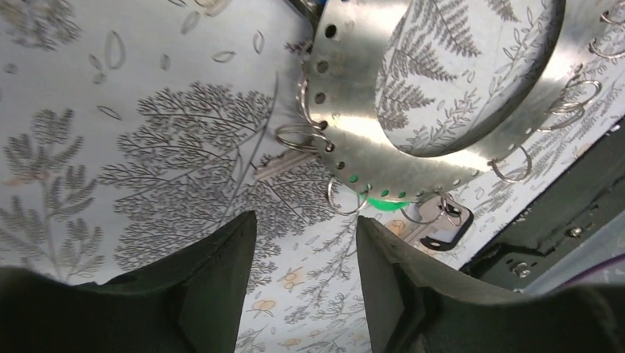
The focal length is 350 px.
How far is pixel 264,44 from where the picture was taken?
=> 0.115 m
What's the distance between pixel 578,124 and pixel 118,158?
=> 0.239 m
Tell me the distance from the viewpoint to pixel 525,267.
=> 0.301 m
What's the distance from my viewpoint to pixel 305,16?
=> 0.112 m
